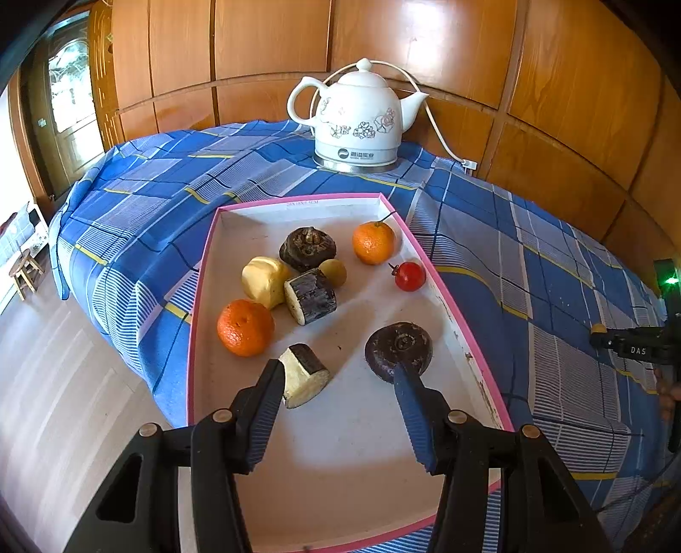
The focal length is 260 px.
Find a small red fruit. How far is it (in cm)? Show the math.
Location: (410, 275)
Endpoints: (406, 262), (411, 291)
Size in pixels = √((411 − 406)² + (291 − 262)²) = 29 px
Physical size ≈ 2.5 cm
Depth = focal length × physical size / size in pixels = 260 × 2.5 / 29 = 22.4 cm
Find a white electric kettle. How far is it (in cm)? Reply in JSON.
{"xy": [360, 121], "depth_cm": 32.6}
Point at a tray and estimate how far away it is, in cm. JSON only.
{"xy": [339, 480], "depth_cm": 12.8}
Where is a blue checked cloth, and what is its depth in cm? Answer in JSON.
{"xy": [530, 283], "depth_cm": 26.4}
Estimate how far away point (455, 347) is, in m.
0.182
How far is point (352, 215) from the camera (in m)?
0.291
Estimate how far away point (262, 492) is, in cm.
11.9
